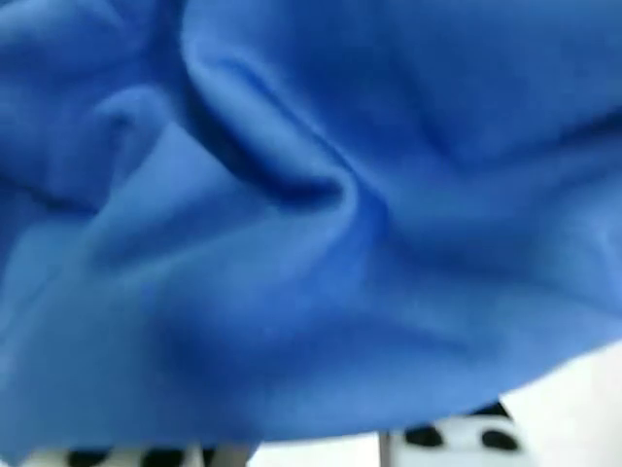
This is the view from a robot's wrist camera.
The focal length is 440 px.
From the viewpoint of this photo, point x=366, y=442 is 14 cm away.
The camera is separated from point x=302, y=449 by 14 cm.
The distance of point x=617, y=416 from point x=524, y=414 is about 3 cm.
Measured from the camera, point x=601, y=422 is 14 cm away.
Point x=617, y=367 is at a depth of 13 cm.
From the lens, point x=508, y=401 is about 14 cm away.
